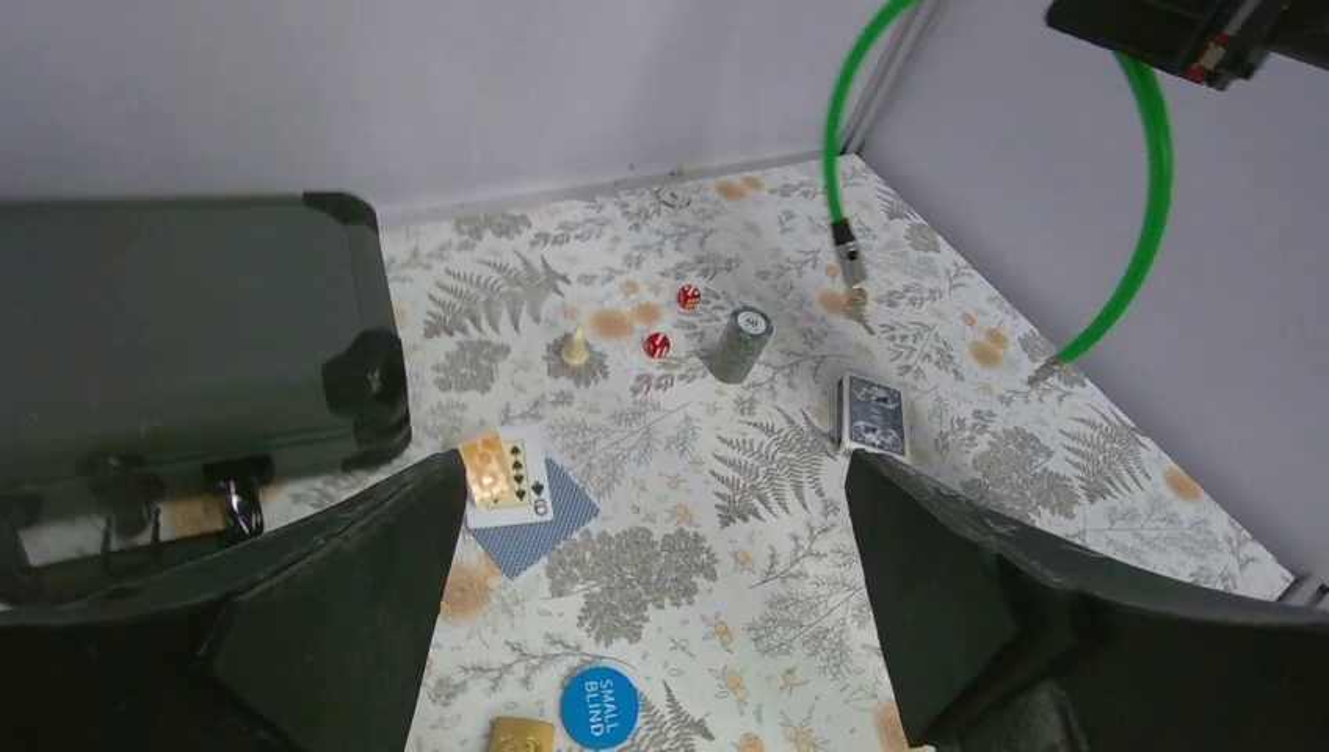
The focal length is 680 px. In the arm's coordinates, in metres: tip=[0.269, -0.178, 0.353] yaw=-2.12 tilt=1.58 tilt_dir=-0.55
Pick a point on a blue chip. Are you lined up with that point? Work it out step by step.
Blue chip: at (602, 705)
Going straight down, the gripper lands: below the image
Error right in the image ≈ 0.048 m
Error up in the image ≈ 0.039 m
Image right, in the arm's axes = (cos(yaw), sin(yaw)) = (cos(-2.12), sin(-2.12)) = (-0.522, -0.853)
Image up, in the arm's axes = (-sin(yaw), cos(yaw)) = (0.853, -0.522)
Move = error right × image right + error up × image up = 0.048 × (-0.522, -0.853) + 0.039 × (0.853, -0.522) = (0.008, -0.061) m
Target = tip + move = (0.269, -0.178) + (0.008, -0.061) = (0.277, -0.239) m
Distance to move = √(0.008² + (-0.061)²) = 0.062 m
Lined up (within 0.02 m)? 0.062 ≥ 0.02, so no
